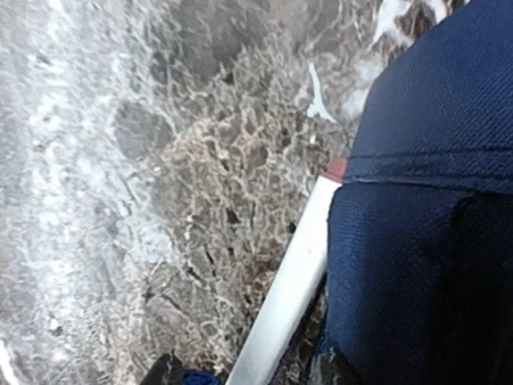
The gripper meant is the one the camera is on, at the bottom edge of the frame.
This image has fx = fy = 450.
Prompt: The navy-blue fabric student bag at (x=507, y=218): left or right of the hand?
Response: Right.

